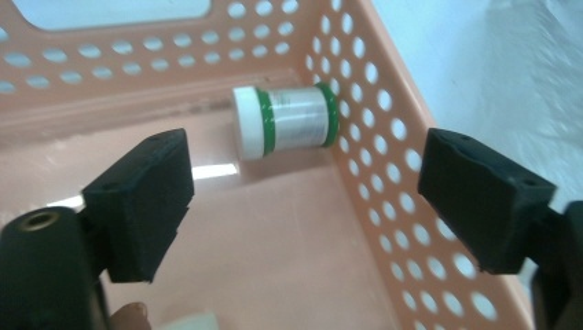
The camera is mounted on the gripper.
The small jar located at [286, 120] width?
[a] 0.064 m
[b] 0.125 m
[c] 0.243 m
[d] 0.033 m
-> d
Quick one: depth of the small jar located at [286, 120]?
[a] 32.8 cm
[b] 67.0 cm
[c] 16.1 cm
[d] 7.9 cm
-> c
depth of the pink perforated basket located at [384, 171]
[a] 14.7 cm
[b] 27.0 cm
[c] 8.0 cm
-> a
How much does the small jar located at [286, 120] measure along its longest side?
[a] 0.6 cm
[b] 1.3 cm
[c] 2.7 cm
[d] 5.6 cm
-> d
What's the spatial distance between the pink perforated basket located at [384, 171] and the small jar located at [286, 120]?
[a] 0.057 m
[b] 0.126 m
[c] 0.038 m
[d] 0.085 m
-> a
